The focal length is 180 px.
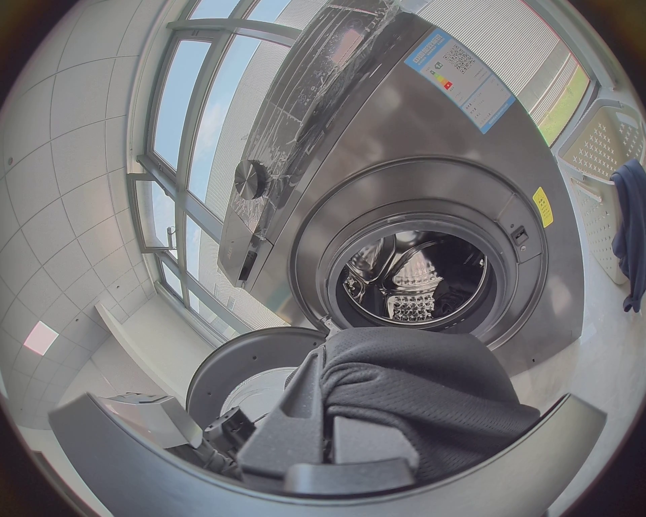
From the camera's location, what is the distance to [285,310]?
407 mm

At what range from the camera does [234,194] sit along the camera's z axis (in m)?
0.272

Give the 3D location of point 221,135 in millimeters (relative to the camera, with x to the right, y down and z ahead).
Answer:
(-748, -907, 1008)

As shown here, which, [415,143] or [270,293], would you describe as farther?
[270,293]

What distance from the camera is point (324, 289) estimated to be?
0.322 meters

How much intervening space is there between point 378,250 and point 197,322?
3752 mm

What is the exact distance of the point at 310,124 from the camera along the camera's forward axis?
167 millimetres

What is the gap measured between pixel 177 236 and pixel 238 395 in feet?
7.629

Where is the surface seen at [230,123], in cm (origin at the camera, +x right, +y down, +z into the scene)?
(-65.3, -94.8, 94.3)

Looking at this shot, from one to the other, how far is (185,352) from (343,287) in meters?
3.757

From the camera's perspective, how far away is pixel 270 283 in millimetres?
367

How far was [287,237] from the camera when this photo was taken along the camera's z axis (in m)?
0.276

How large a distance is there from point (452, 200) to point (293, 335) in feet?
1.163

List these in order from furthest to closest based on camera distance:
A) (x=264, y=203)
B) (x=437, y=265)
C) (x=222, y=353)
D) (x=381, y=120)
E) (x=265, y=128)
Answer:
(x=437, y=265)
(x=222, y=353)
(x=264, y=203)
(x=265, y=128)
(x=381, y=120)

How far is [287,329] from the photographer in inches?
13.79

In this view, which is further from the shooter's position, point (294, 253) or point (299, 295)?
point (299, 295)

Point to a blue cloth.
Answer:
(633,229)

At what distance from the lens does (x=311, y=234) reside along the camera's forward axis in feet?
0.884
